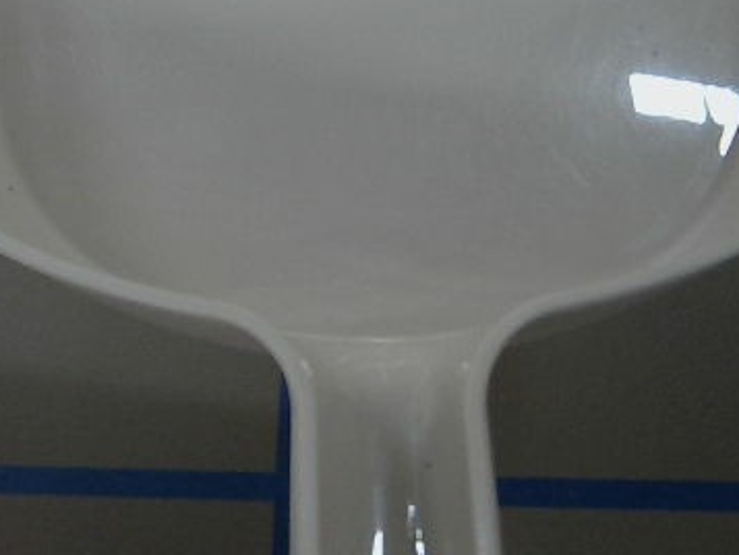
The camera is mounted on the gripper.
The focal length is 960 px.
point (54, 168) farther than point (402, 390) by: 6.3 cm.
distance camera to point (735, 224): 18.3 cm.
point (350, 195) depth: 22.2 cm.
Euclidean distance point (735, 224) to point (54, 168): 14.5 cm.
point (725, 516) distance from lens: 34.8 cm.
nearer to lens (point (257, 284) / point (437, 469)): Point (437, 469).
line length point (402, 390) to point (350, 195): 7.8 cm.
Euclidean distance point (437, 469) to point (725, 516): 23.6 cm.
